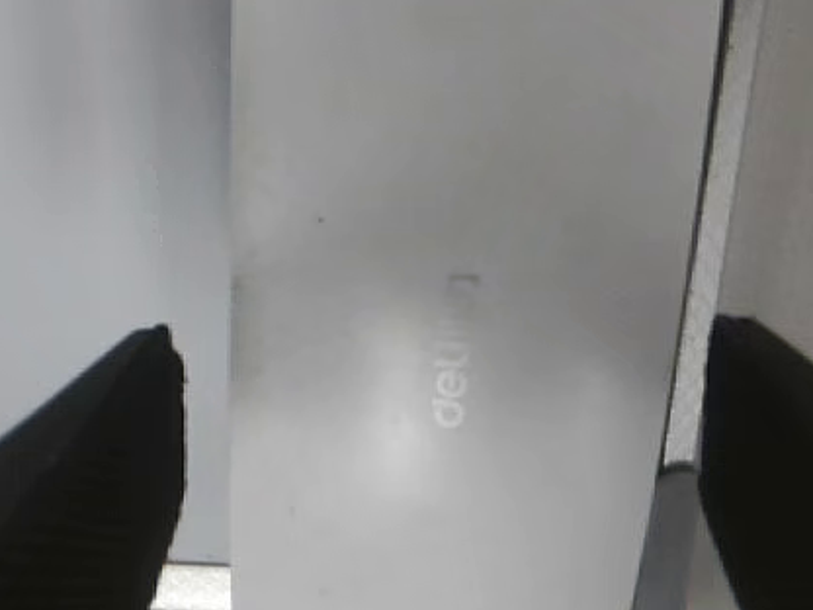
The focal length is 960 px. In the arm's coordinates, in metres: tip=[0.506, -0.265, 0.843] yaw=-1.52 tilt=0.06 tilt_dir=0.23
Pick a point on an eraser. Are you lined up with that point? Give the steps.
Eraser: at (473, 147)
Going straight down, the gripper lands at: (438, 352)
Error right in the picture ≈ 0.004 m
Error up in the picture ≈ 0.028 m
Picture right, in the arm's axes = (cos(yaw), sin(yaw)) = (cos(-1.52), sin(-1.52)) = (0.051, -0.999)
Picture up, in the arm's axes = (-sin(yaw), cos(yaw)) = (0.999, 0.051)
Move = error right * picture right + error up * picture up = 0.004 * (0.051, -0.999) + 0.028 * (0.999, 0.051) = (0.028, -0.003) m
New position = tip + move = (0.506, -0.265) + (0.028, -0.003) = (0.534, -0.268) m
Length of the move = sqrt(0.028^2 + (-0.003)^2) = 0.028 m
Lined up (within 0.02 m)? 0.028 >= 0.02, so no
